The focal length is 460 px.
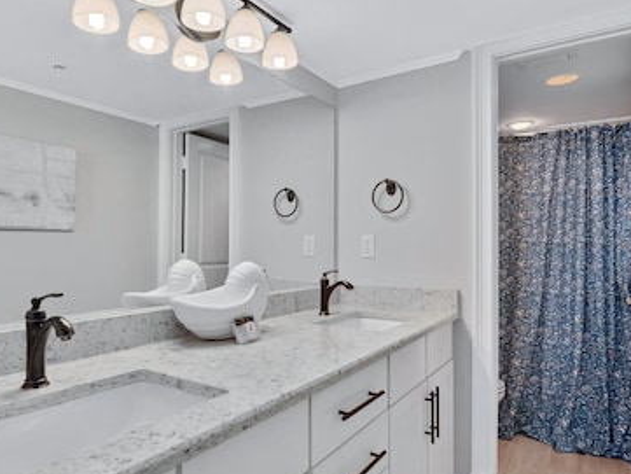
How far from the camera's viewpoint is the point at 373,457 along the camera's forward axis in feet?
4.53

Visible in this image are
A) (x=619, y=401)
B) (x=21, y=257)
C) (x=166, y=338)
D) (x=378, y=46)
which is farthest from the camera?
(x=619, y=401)

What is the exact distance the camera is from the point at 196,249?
5.39 feet

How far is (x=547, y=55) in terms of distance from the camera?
2.18 m

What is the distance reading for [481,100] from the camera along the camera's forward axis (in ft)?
7.13

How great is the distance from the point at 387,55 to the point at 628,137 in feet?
5.81

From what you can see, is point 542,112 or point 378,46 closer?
point 378,46

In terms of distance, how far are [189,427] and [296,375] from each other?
367mm

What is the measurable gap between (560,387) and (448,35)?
7.39 ft

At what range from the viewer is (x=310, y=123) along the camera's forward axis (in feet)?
7.83

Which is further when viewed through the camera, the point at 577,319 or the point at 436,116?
the point at 577,319

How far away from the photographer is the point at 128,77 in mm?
1406

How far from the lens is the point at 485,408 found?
216 centimetres

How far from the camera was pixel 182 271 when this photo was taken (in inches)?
61.5

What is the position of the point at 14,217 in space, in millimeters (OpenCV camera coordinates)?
(-753, -48, 1101)

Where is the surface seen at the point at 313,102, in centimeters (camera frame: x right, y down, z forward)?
(-2, -69, 240)

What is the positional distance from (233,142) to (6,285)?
104cm

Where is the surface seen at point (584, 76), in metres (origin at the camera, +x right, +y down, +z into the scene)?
(1.36, -0.82, 2.48)

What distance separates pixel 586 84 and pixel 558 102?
9.5 inches

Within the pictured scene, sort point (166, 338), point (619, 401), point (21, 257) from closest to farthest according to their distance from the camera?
point (21, 257), point (166, 338), point (619, 401)

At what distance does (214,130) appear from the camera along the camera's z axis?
175 cm

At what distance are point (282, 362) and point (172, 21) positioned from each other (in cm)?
121

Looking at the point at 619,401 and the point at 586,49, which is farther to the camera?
the point at 619,401
